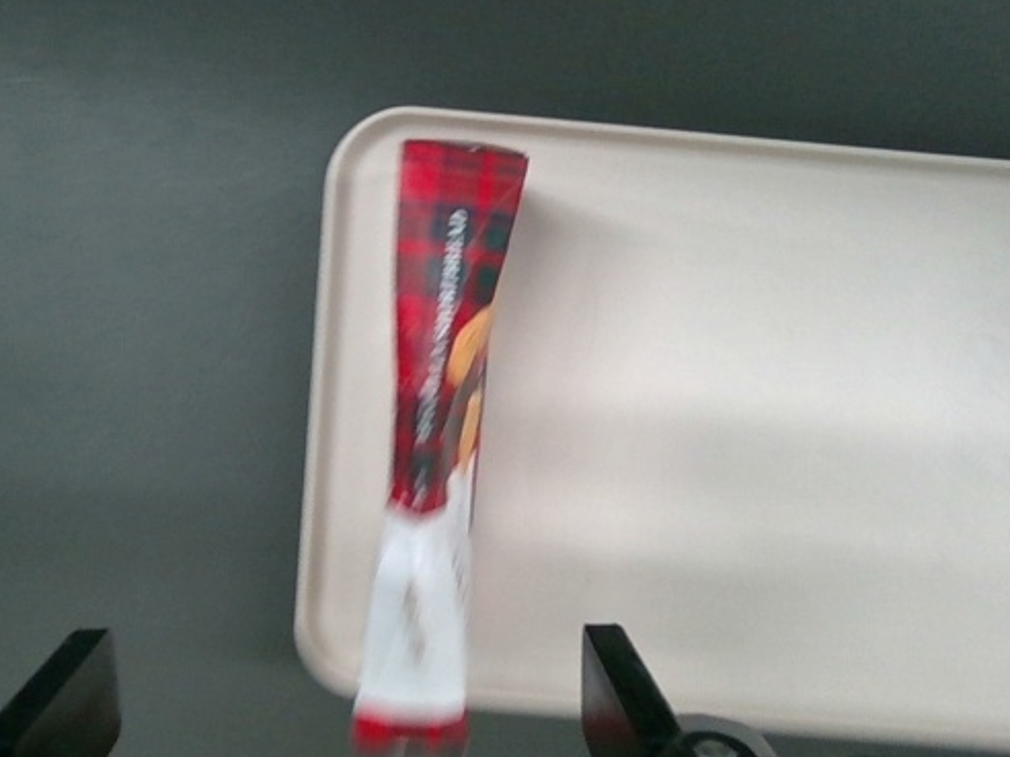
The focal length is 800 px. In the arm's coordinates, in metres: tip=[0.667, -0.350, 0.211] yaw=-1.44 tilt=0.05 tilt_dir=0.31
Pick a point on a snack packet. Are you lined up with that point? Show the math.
Snack packet: pixel (438, 431)
Going straight down, the gripper lands at: (377, 445)
Error right in the picture ≈ 0.023 m
Error up in the picture ≈ 0.025 m
Picture right, in the arm's axes = (cos(yaw), sin(yaw)) = (cos(-1.44), sin(-1.44)) = (0.130, -0.991)
Picture up, in the arm's axes = (-sin(yaw), cos(yaw)) = (0.991, 0.130)
Move = error right * picture right + error up * picture up = 0.023 * (0.130, -0.991) + 0.025 * (0.991, 0.130) = (0.028, -0.020) m
Target = tip + move = (0.667, -0.350) + (0.028, -0.020) = (0.695, -0.370) m
Distance to move = sqrt(0.028^2 + (-0.020)^2) = 0.034 m
Lined up (within 0.02 m)? 0.034 >= 0.02, so no
